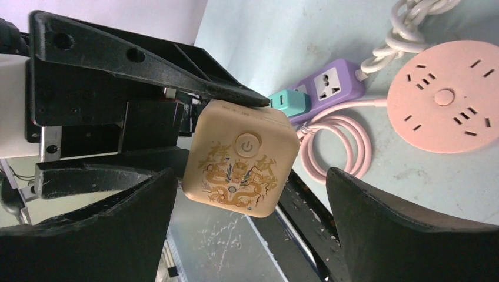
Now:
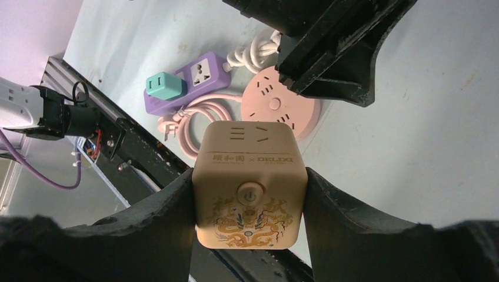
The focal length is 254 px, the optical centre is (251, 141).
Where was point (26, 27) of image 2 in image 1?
[165, 25]
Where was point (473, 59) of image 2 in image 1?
out of view
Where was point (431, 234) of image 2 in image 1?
on the gripper
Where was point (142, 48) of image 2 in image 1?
[265, 46]
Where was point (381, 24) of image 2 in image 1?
moved
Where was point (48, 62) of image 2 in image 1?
hidden
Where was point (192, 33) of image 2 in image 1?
[325, 31]
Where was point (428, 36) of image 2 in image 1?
out of view
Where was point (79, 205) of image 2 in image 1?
hidden
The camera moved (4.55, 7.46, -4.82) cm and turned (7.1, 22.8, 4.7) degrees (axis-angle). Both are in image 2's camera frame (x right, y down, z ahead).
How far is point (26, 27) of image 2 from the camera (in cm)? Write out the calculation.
Match in image 1: (165, 25)
Lens distortion: small
Without the rotation = (165, 25) rotated by (-7.1, -22.8, -4.7) degrees = (25, 50)
Disparity in y = 50 - 27 = 23 px
Pixels from centre = 50 - 141 = -91 px
Depth = (focal length * move down - pixels from centre * move ahead) / disparity = (254 * 7.46 - (-91) * (-4.82)) / 23 = (1894.84 - 438.62) / 23 = 1456.22 / 23 = 63.3 cm
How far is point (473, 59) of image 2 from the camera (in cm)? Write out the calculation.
Match in image 1: out of view, so can't triangulate
Estimated depth ≈ 24.8 cm
